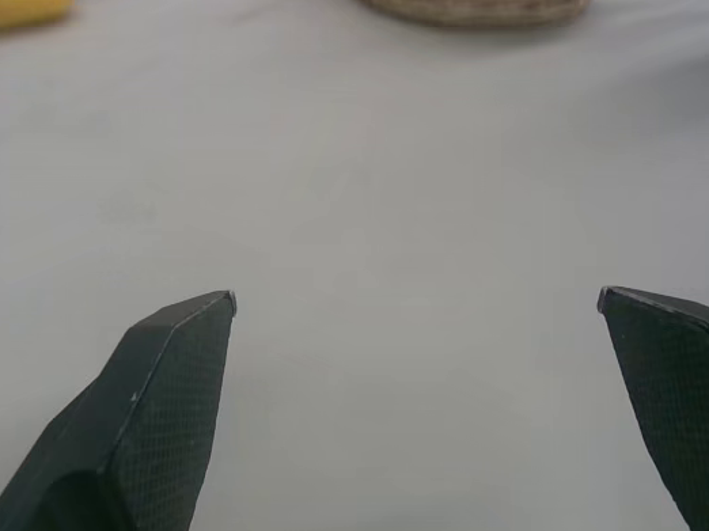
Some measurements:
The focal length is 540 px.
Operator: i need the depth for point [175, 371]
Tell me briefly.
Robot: Looking through the camera, point [175, 371] is about 73 mm away.
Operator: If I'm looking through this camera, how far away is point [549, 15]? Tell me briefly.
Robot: Looking through the camera, point [549, 15] is about 400 mm away.
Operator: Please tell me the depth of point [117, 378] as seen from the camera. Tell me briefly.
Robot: Point [117, 378] sits 66 mm from the camera.
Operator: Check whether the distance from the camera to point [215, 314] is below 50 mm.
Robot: no
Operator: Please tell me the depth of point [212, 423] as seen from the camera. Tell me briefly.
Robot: The camera's distance to point [212, 423] comes out to 88 mm.
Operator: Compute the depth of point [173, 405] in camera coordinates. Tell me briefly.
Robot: The scene depth at point [173, 405] is 71 mm.
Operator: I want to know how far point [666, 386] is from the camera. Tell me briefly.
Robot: From the lens, point [666, 386] is about 82 mm away.
